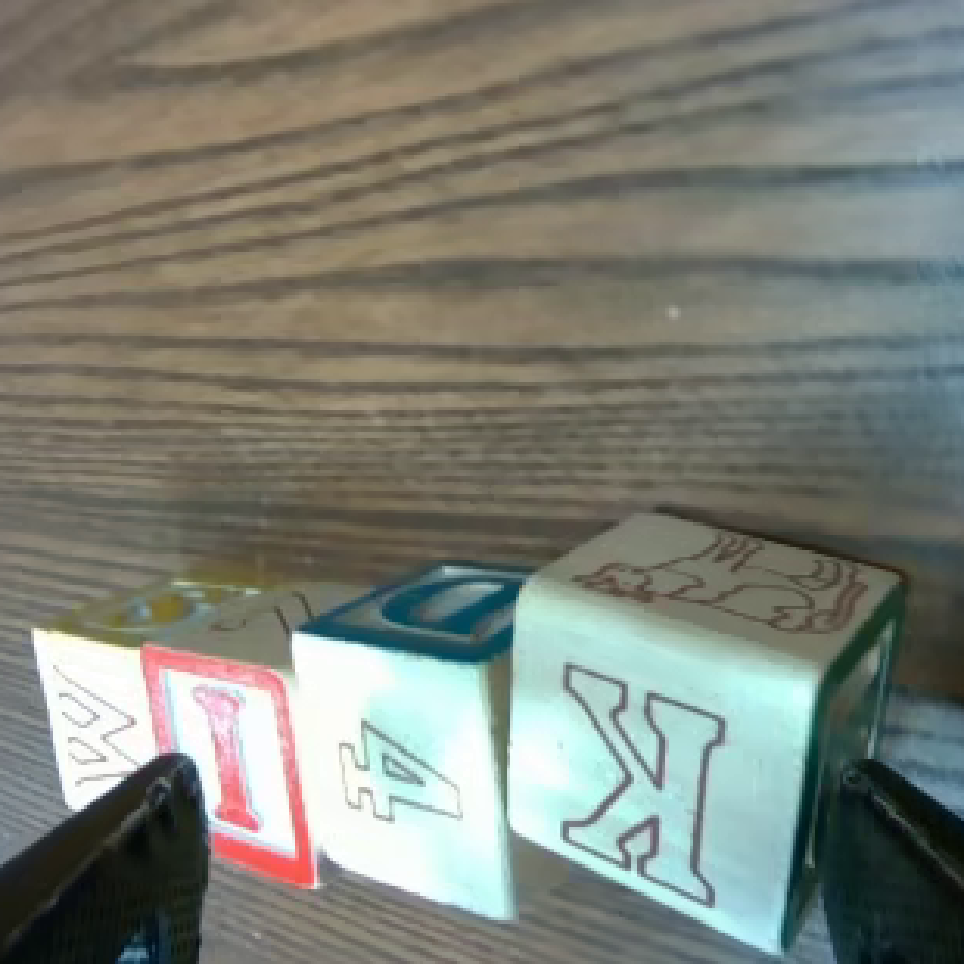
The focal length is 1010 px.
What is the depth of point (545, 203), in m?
0.12
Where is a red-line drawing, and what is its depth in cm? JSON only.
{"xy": [791, 589], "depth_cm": 10.1}
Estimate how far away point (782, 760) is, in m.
0.09
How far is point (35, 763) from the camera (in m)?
0.23
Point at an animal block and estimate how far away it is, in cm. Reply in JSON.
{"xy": [701, 651], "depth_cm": 9.0}
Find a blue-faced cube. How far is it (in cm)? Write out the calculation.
Pixel: (405, 660)
Edges: (410, 580), (413, 891)
Apparent size = sqrt((413 - 410)**2 + (891 - 580)**2) = 311 px
Real size ~ 3.7 cm
Distance = focal length * real size / apparent size = 1010 * 3.7 / 311 = 12.0 cm
